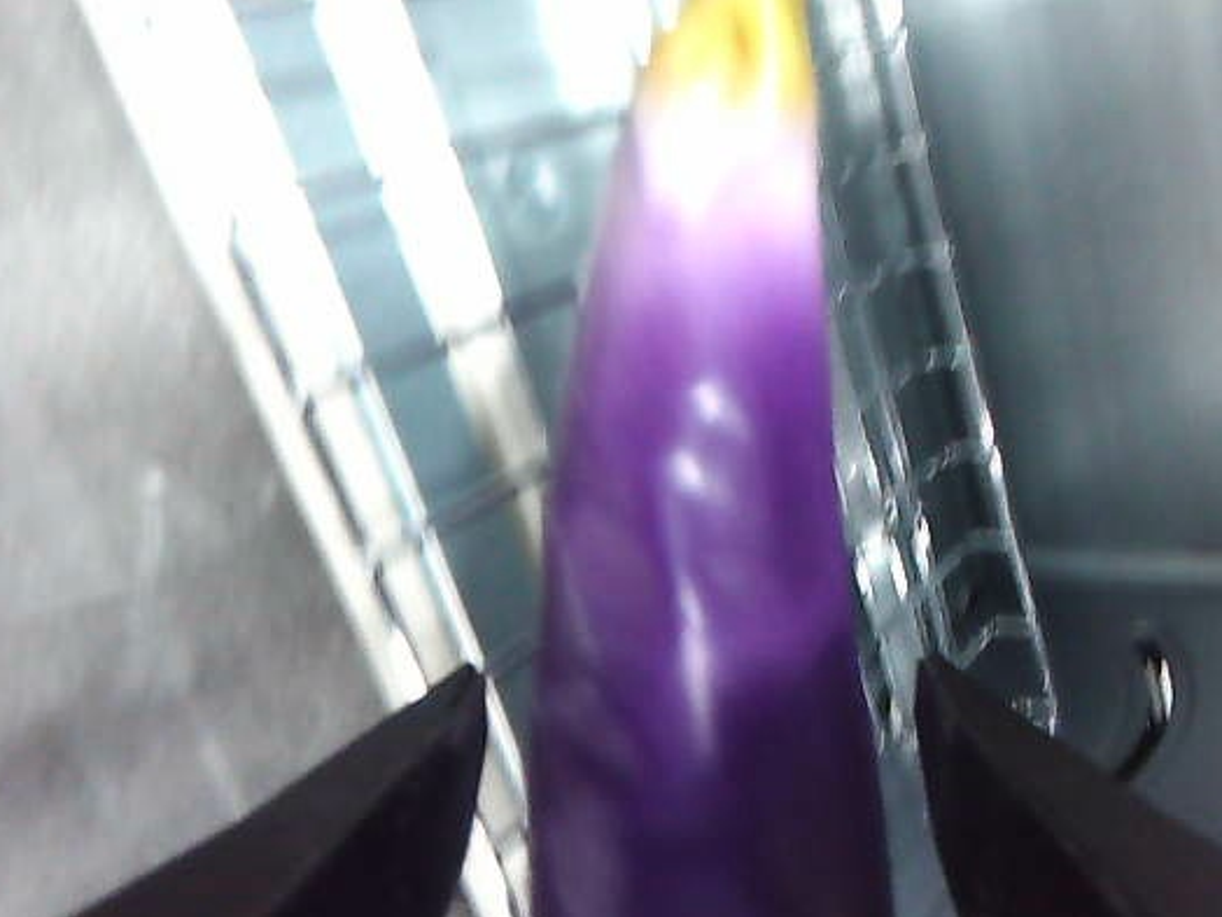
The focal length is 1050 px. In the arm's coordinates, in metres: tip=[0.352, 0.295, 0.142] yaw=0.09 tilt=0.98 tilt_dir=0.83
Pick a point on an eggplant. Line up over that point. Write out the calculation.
Eggplant: pixel (705, 584)
Spot straight below the gripper: (240, 684)
Error right in the picture: about -0.021 m, ignoring height (the point only appears right of the landing spot because of the viewpoint)
Error up in the picture: about 0.010 m
Picture right, in the arm's axes = (cos(yaw), sin(yaw)) = (cos(0.09), sin(0.09)) = (0.996, 0.090)
Picture up, in the arm's axes = (-sin(yaw), cos(yaw)) = (-0.090, 0.996)
Move = error right * picture right + error up * picture up = -0.021 * (0.996, 0.090) + 0.010 * (-0.090, 0.996) = (-0.022, 0.008) m
Goal = tip + move = (0.352, 0.295) + (-0.022, 0.008) = (0.330, 0.303) m
Distance to move = sqrt((-0.022)^2 + 0.008^2) = 0.023 m
Lined up before moving (within 0.02 m)? 0.023 >= 0.02, so no
